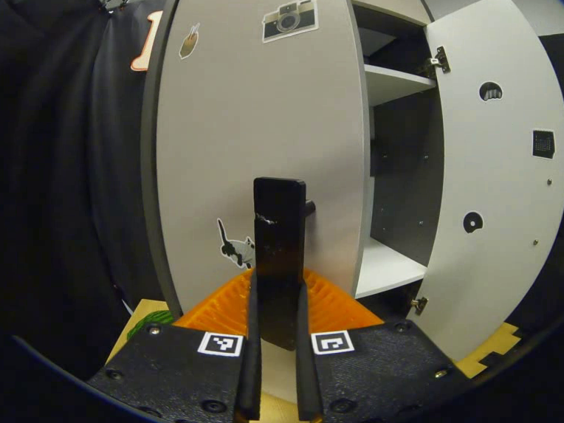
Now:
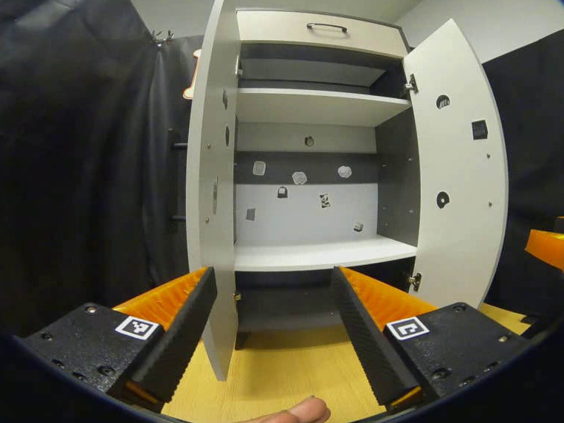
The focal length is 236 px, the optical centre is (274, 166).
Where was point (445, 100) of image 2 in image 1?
[494, 90]
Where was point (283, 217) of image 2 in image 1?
hidden
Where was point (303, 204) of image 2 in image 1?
hidden
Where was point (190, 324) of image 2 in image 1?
on the gripper
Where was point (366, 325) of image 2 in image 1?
on the gripper
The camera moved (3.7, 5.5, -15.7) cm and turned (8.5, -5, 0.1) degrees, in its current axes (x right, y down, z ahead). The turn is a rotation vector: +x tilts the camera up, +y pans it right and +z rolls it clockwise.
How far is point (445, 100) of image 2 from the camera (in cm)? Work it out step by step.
Same point in image 1: (494, 90)
Lens distortion: too large to triangulate
Depth ≈ 42.5 cm
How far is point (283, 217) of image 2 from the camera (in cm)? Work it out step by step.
Same point in image 1: hidden, so can't triangulate
Depth ≈ 79.0 cm
